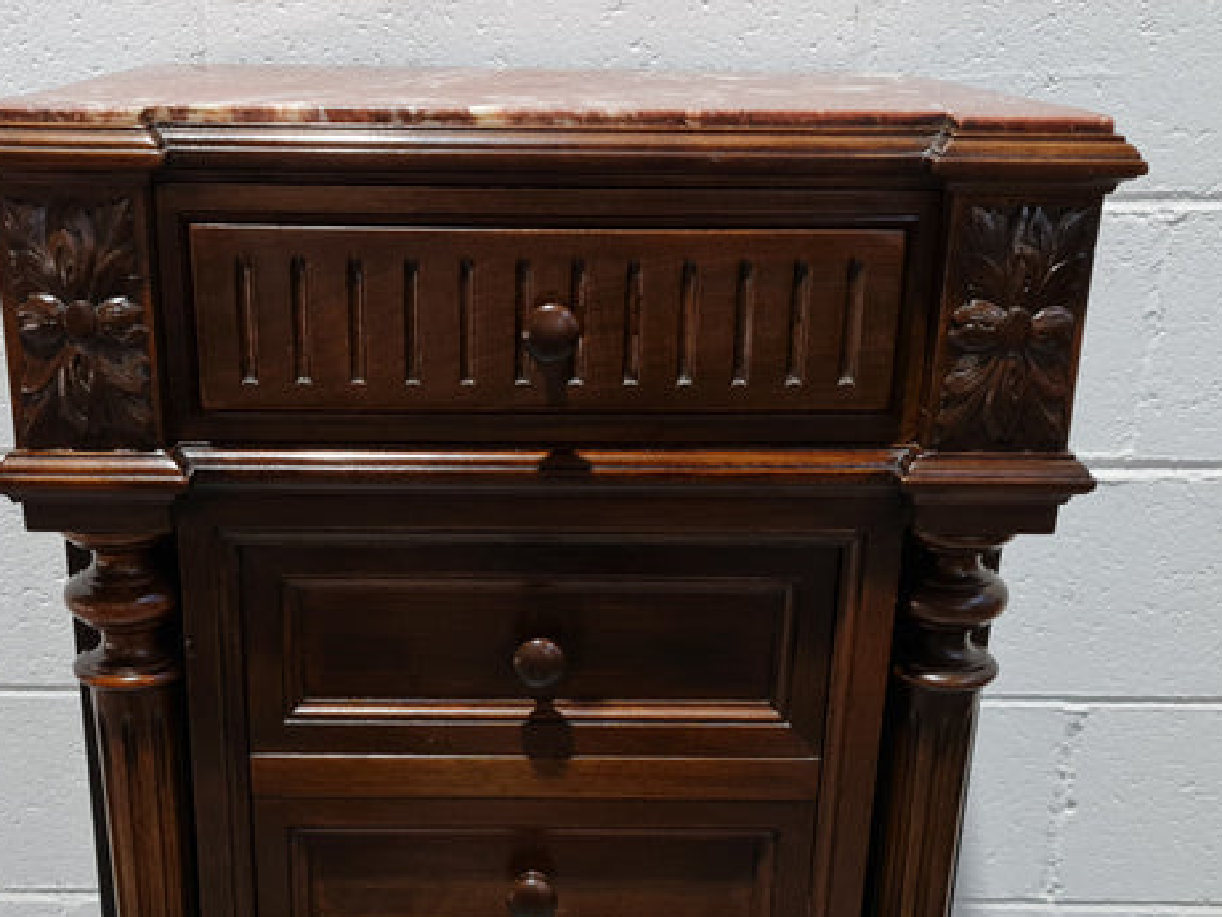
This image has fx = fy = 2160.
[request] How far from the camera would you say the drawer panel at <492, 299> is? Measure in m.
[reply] 1.098 m
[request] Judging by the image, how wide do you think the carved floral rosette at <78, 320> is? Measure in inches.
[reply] 2.7 in
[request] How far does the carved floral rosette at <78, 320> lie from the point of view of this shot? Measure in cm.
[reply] 108.4 cm
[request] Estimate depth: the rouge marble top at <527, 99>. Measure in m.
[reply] 1.114 m
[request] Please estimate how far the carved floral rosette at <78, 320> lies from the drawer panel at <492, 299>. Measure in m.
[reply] 0.209 m
